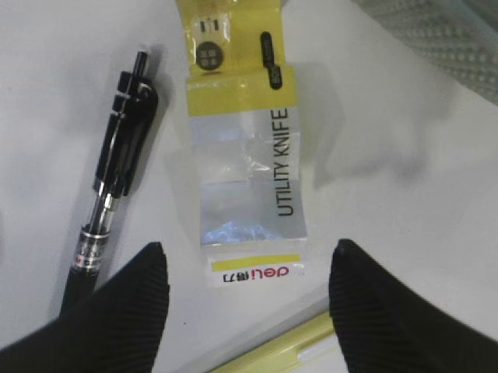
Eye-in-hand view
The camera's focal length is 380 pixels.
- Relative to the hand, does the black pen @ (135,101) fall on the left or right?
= left
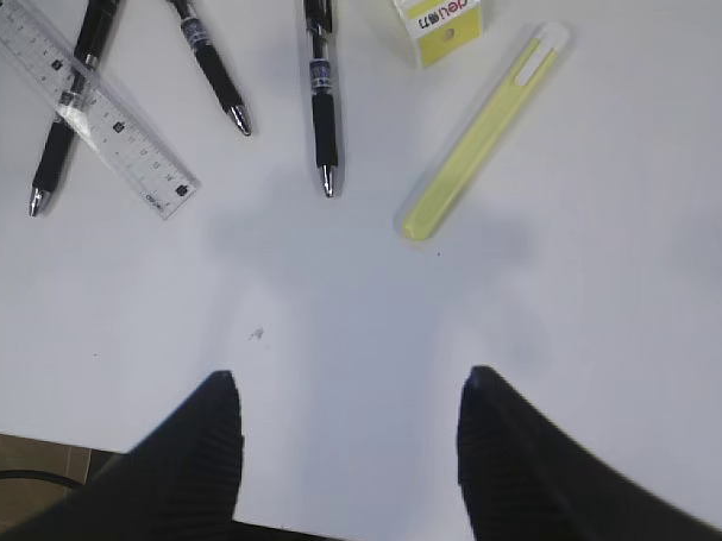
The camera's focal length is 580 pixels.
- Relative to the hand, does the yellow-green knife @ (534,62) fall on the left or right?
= right
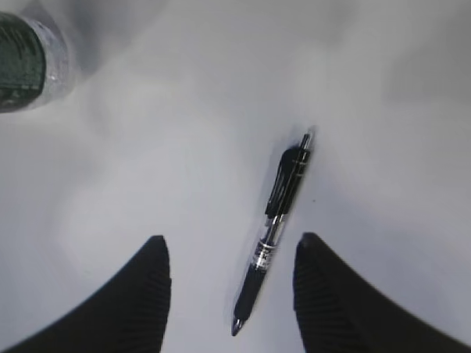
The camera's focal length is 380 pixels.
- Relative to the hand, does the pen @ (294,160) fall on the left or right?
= right
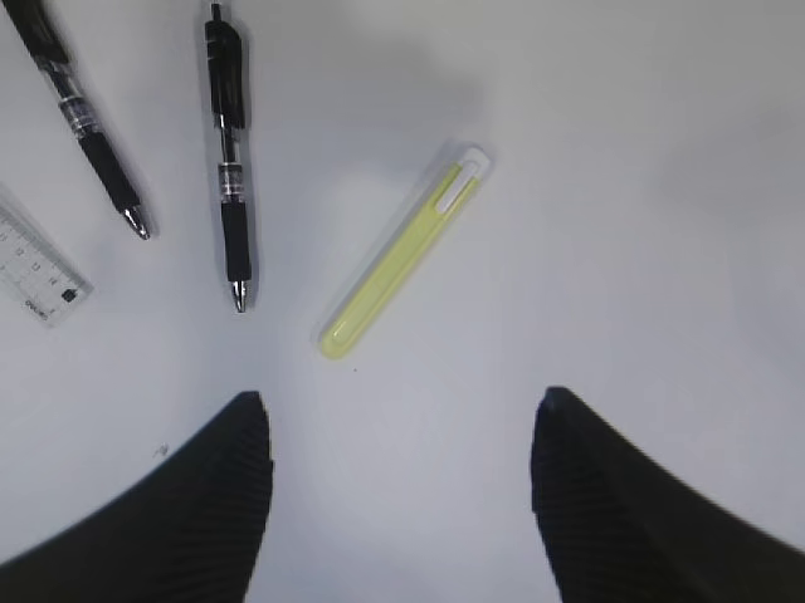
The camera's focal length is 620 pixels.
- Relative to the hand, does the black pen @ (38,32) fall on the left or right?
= left
